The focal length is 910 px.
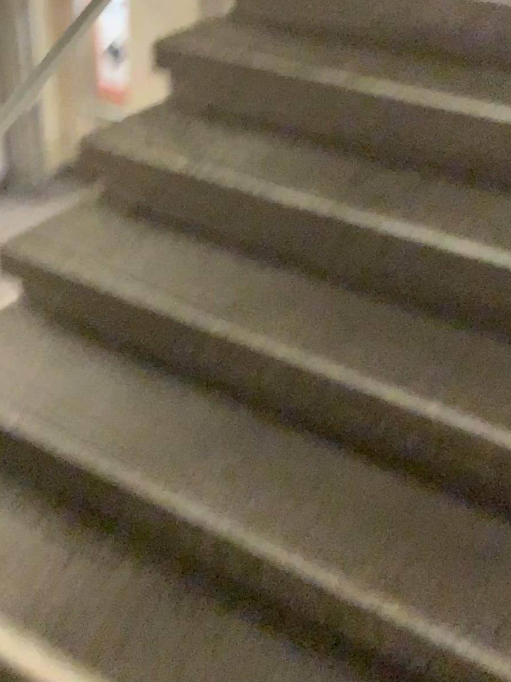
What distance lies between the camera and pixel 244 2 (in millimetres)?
2440

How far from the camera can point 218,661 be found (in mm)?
1504

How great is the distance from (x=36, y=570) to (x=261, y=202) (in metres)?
0.84

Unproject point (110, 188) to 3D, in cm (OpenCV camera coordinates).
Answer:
(-33, -35, 208)

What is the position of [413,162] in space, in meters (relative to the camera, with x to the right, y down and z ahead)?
(0.34, -0.38, 1.94)

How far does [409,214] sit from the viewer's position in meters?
1.81

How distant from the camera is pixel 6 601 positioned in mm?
1658

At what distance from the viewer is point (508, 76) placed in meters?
1.99

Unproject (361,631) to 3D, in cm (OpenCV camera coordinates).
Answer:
(17, 46, 150)

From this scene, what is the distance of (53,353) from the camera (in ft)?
6.26

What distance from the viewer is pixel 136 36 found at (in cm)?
362

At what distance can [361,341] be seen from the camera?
1714 millimetres

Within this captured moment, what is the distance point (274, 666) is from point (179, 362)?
0.60 m

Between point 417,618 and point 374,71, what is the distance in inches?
47.1

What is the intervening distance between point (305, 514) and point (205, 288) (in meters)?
0.50

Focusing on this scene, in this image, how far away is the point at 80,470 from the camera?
168cm

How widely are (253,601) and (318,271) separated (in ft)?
2.13

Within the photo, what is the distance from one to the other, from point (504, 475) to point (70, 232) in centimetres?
107
